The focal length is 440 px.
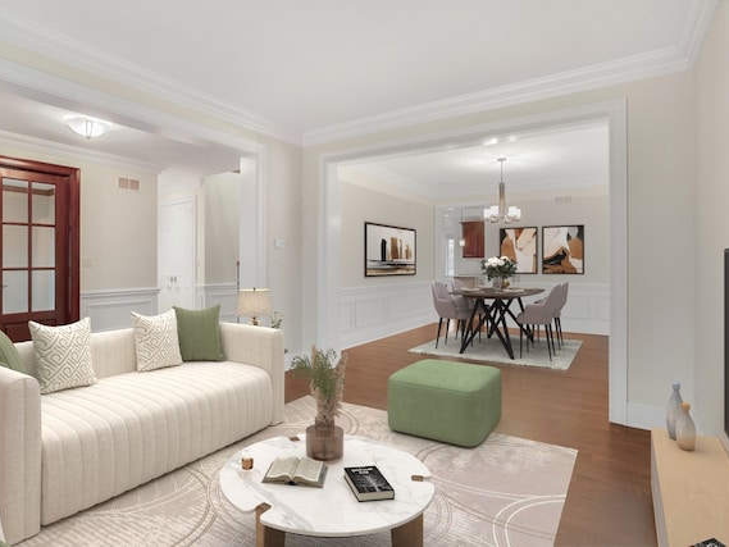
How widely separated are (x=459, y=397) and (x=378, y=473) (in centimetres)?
119

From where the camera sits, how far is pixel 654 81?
3178 mm

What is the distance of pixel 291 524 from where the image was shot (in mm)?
1494

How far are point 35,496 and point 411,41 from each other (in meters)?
3.28

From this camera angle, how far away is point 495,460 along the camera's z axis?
272 cm

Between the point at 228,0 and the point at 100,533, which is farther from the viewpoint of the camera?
the point at 228,0

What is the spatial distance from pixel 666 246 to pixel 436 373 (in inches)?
74.3

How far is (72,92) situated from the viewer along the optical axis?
3034 millimetres

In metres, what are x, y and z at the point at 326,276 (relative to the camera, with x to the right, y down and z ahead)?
(-0.44, 0.03, 4.98)

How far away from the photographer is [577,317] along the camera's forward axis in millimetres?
7562

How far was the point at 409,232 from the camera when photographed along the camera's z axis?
795cm

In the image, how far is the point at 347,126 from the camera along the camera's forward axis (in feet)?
15.2

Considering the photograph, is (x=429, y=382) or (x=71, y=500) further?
(x=429, y=382)

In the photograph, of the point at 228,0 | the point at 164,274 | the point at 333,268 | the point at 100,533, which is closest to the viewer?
the point at 100,533

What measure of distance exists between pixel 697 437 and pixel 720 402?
0.85ft

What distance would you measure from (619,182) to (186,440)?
3465mm

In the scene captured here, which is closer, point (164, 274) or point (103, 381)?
point (103, 381)

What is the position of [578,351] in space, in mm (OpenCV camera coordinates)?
(2895, 1056, 5889)

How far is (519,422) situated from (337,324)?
96.0 inches

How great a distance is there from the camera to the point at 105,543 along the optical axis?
1904mm

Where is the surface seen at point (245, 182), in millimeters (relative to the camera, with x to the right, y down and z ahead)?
(-1257, -961, 4611)

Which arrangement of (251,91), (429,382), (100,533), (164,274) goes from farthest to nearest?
(164,274), (251,91), (429,382), (100,533)

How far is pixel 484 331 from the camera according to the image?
24.5ft
